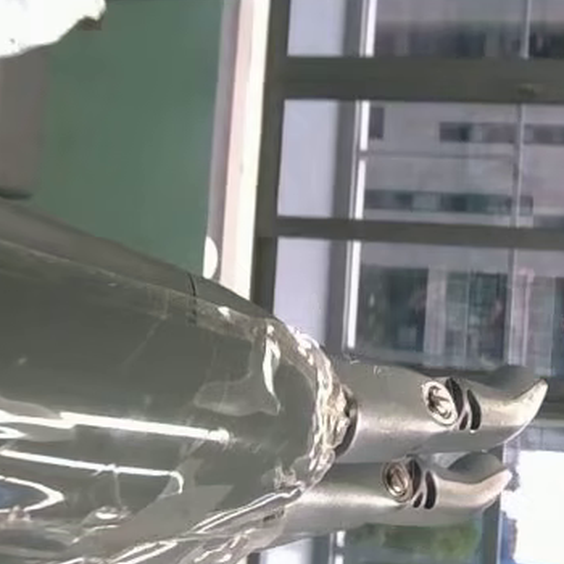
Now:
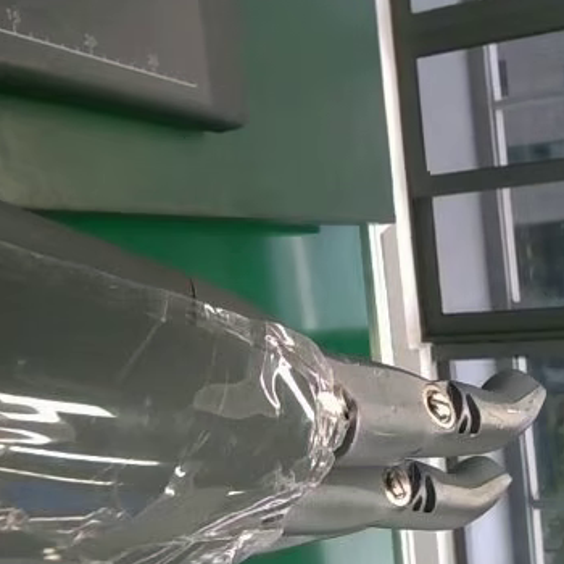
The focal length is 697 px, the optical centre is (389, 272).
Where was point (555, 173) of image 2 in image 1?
[405, 232]
